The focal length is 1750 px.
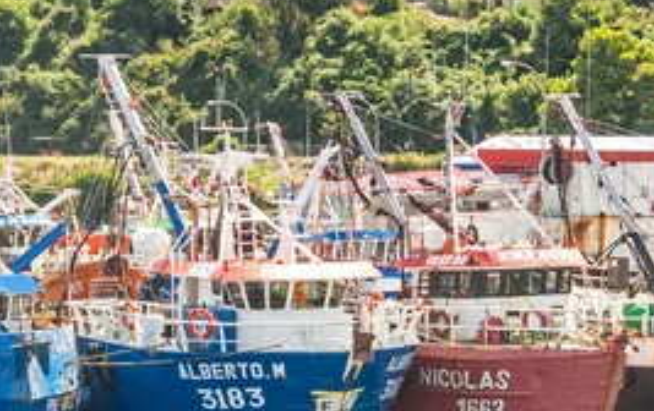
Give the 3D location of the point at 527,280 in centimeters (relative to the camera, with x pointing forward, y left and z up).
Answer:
(4576, -527, -196)

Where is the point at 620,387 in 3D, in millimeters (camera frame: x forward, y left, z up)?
(44562, -7521, -4670)

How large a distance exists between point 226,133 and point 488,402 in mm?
9762

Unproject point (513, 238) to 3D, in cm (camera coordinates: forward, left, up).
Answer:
(5931, -633, -113)

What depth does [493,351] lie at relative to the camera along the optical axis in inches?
1711

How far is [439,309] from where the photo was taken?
4545cm

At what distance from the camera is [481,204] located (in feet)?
206

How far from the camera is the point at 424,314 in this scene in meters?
45.3

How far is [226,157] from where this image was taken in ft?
146

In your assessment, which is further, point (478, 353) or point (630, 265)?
point (630, 265)

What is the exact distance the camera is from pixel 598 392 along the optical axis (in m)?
42.8

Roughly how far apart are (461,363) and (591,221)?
21.2 m

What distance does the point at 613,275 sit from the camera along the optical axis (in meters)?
54.2

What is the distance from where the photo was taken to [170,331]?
43249mm

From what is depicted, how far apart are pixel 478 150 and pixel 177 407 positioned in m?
37.8

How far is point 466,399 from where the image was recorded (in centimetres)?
4431

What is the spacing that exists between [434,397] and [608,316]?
5988 millimetres

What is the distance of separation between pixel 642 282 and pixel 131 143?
1608cm

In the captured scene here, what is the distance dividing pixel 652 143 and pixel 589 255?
52.0 feet

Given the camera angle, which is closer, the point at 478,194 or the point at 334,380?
the point at 334,380
